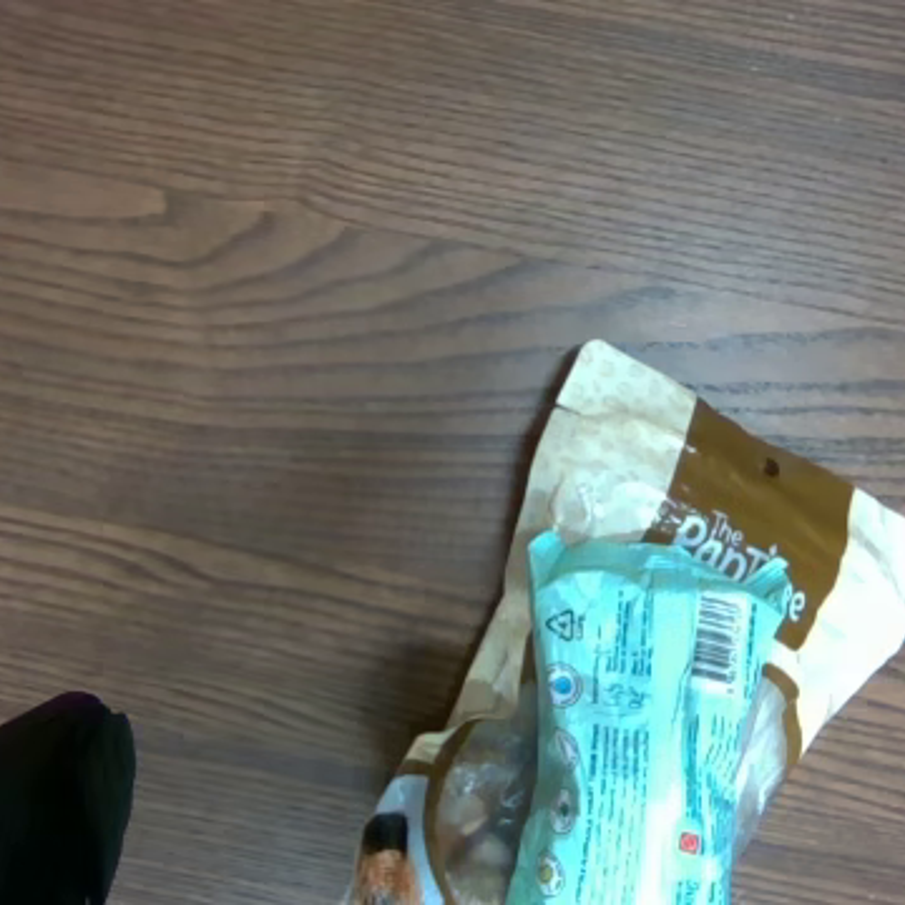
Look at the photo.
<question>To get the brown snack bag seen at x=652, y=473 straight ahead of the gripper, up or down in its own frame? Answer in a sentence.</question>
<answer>Move the gripper down.</answer>
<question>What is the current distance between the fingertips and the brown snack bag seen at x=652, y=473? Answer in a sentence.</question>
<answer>I estimate 17.6 cm.</answer>
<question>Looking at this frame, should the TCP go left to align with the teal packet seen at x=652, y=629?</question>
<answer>Nope</answer>
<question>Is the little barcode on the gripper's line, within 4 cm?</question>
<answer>Nope</answer>
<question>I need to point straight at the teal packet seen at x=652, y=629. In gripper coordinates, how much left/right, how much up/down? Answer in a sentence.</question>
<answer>It's 4.3 cm to the right and 8.2 cm down.</answer>
